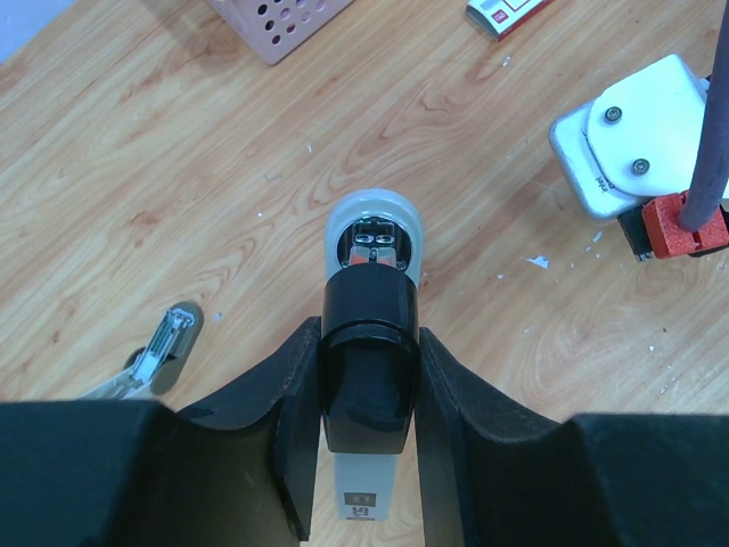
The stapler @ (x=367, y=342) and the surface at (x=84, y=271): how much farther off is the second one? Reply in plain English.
The depth of the surface at (x=84, y=271) minus the depth of the stapler @ (x=367, y=342) comes out to 248 millimetres.
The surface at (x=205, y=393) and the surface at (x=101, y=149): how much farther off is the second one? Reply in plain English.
The depth of the surface at (x=101, y=149) minus the depth of the surface at (x=205, y=393) comes out to 63 millimetres.
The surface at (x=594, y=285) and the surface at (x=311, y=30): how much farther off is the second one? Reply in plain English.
The depth of the surface at (x=311, y=30) minus the depth of the surface at (x=594, y=285) comes out to 73 millimetres.
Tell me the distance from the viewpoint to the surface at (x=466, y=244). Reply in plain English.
In this image, the depth of the surface at (x=466, y=244) is roughly 313 millimetres.
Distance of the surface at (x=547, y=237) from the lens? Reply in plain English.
The surface at (x=547, y=237) lies at roughly 304 millimetres from the camera.
